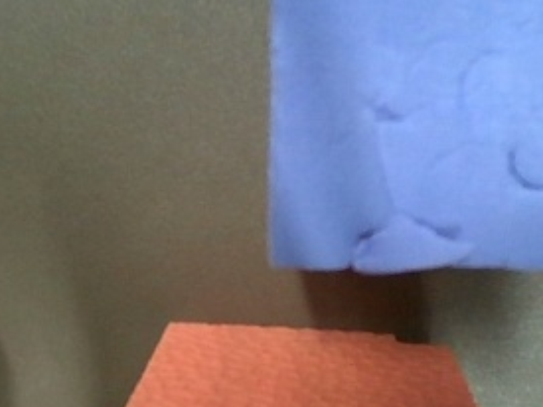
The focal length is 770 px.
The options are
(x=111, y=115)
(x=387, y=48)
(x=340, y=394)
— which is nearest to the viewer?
(x=387, y=48)

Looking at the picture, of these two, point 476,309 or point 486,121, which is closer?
point 486,121

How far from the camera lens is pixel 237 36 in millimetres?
154

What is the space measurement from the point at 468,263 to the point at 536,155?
16 millimetres

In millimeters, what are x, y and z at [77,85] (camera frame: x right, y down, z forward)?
(-39, -24, 157)

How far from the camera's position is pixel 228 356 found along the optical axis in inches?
5.77

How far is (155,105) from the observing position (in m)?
0.157

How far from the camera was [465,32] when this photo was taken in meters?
0.094

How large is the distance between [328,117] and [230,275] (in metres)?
0.072

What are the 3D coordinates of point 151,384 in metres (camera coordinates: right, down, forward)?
(-0.021, 0.032, 0.133)

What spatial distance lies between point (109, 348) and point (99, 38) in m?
0.065

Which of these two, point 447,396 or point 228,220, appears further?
point 228,220

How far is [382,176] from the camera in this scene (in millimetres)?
98

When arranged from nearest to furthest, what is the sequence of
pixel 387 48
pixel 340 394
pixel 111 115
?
pixel 387 48 → pixel 340 394 → pixel 111 115

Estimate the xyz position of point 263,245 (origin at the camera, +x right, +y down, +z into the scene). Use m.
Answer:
(-0.002, 0.009, 0.160)

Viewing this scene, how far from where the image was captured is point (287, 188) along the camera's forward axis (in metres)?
0.098

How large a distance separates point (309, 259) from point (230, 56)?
0.067m

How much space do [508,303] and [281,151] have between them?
3.33 inches

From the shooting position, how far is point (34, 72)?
0.513 feet

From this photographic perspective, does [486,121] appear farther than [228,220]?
No

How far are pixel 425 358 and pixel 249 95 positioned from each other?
2.48 inches

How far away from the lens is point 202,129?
15.7 cm

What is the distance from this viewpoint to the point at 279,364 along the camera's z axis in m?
0.144
